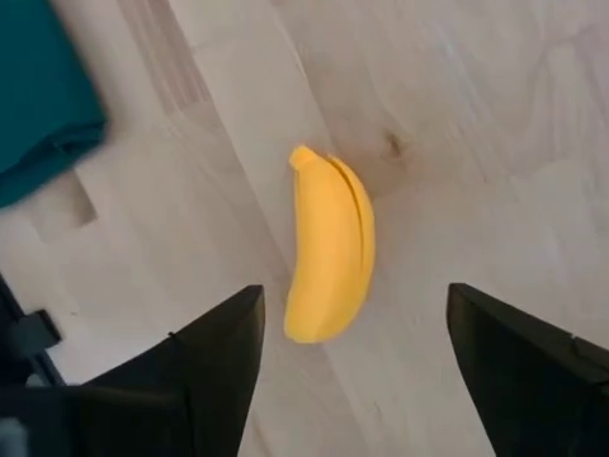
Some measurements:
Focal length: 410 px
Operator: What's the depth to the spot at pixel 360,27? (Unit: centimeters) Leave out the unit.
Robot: 17.7
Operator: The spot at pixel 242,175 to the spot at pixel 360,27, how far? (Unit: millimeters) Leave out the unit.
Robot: 88
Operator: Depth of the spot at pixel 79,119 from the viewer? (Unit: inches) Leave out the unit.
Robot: 8.1
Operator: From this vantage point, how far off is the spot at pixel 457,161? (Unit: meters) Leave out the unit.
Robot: 0.182
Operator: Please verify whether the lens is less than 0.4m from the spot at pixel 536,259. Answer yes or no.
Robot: Yes
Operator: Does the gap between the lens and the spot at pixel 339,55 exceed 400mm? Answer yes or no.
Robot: No
